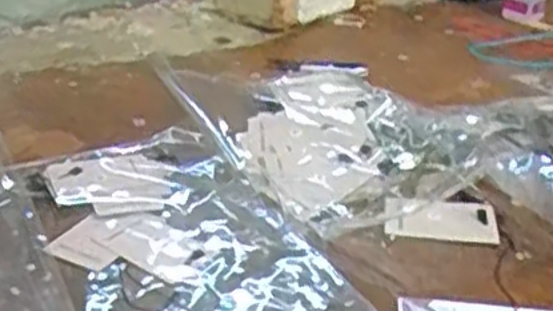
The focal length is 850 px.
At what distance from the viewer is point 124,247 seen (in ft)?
1.986

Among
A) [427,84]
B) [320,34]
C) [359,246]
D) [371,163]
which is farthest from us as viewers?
[320,34]

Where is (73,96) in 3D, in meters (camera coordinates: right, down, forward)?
(-0.191, -0.055, 0.793)

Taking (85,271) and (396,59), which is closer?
(85,271)

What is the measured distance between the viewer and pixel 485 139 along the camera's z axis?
2.364ft

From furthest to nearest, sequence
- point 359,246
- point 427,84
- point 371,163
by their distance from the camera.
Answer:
1. point 427,84
2. point 371,163
3. point 359,246

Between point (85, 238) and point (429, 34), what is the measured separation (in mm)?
531

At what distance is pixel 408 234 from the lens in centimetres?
63.9

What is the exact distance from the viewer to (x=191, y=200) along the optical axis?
2.133 ft

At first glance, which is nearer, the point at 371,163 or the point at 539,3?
the point at 371,163

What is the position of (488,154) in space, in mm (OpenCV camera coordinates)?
(169, -2, 707)

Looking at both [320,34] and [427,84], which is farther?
[320,34]

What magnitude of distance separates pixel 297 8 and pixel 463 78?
0.198 metres

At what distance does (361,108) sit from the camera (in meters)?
0.744

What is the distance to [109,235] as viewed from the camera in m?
0.616

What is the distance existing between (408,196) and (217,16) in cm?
41.1

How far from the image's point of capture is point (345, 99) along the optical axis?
75.4 cm

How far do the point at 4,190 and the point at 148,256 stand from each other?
0.136 m

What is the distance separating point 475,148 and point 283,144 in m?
0.155

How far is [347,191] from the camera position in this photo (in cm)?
66.0

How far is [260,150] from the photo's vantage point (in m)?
0.706

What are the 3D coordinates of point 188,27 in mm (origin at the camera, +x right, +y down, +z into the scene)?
(-99, -144, 952)

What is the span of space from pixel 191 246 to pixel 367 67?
13.70 inches
